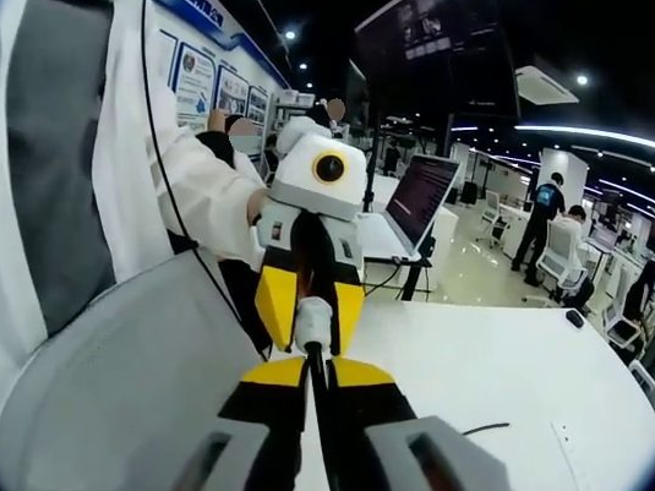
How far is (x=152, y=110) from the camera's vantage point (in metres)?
0.25

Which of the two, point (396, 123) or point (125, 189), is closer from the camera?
point (125, 189)

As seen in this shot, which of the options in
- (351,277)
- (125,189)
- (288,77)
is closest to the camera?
(351,277)

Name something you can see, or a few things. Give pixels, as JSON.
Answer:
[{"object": "cable gland", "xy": [311, 316]}]

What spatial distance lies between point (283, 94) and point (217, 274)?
474.1 centimetres

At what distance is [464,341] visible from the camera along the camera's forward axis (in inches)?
20.82

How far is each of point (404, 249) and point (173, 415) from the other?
0.58 metres

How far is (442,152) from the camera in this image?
61.9 centimetres

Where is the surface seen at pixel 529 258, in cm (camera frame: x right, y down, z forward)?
(292.1, 19.9, 288.6)

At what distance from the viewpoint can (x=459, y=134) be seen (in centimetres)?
485.4

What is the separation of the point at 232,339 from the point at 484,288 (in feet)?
9.15

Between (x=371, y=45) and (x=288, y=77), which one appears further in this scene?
(x=288, y=77)

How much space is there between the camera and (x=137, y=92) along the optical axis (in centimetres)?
20.7

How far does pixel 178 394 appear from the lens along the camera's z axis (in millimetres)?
226

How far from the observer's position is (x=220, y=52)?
193.8cm

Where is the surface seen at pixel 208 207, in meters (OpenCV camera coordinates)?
(-0.153, -0.049, 0.306)

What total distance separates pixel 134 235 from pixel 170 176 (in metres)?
0.10

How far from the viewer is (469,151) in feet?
16.13
